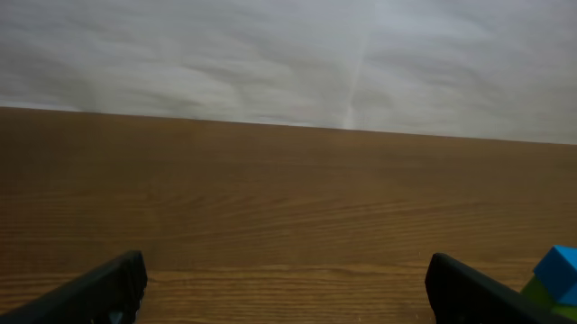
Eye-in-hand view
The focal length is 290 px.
Seen from the camera, the green cube seen at (541, 295) lies at a depth of 21.3 centimeters.
The lateral correction needed for the green cube seen at (541, 295) is to the right.
The gripper-frame vertical offset from the gripper line to the green cube seen at (541, 295) comes out to 10.7 centimeters down.
